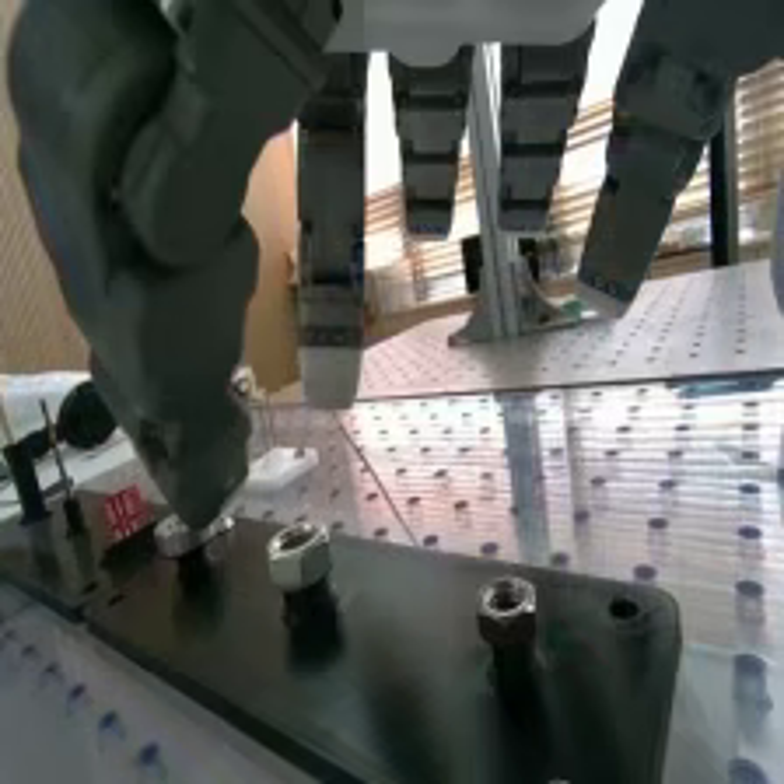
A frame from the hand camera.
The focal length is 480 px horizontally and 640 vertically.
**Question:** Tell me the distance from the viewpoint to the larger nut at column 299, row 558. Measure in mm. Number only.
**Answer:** 145

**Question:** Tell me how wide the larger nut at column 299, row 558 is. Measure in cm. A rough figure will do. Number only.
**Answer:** 2

